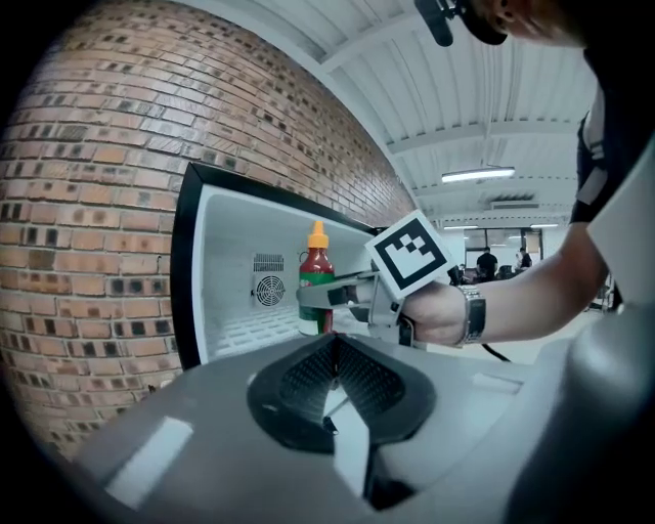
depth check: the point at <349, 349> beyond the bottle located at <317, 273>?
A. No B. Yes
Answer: A.
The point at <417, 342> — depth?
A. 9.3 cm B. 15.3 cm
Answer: B.
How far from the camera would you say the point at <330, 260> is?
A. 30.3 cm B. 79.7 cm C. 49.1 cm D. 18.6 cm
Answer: C.
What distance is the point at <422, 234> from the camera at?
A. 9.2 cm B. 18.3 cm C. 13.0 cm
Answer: C.
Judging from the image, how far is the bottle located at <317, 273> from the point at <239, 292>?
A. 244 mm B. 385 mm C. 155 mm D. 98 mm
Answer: A.
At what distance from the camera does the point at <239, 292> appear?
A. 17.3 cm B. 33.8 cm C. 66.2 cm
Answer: B.
